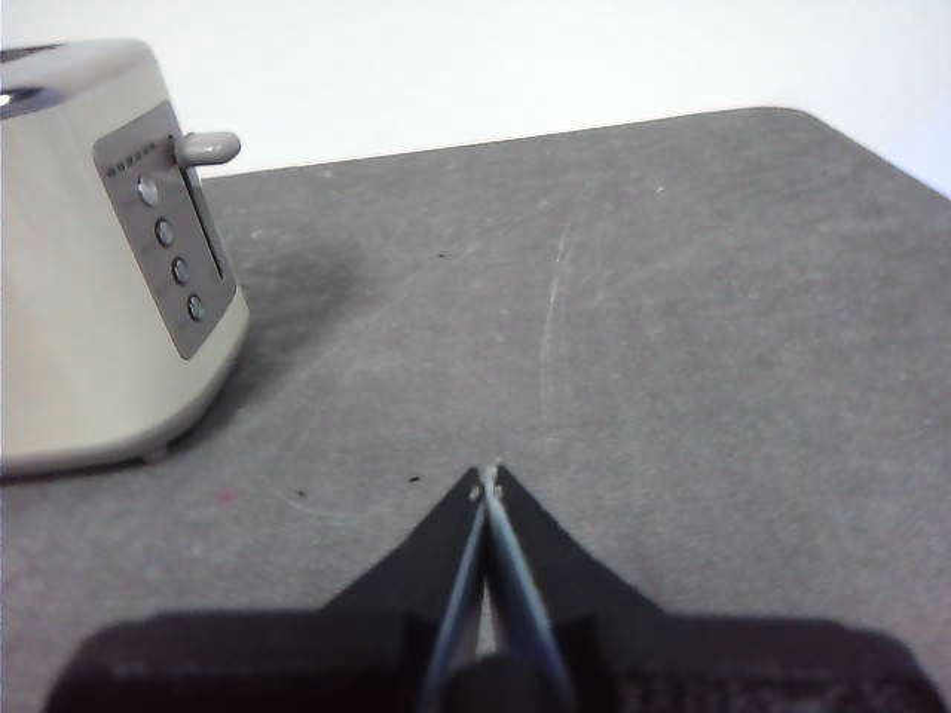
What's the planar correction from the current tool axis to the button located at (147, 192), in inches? 6.3 in to the left / 1.1 in up.
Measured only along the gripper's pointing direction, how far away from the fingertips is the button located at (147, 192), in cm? 21.8 cm.
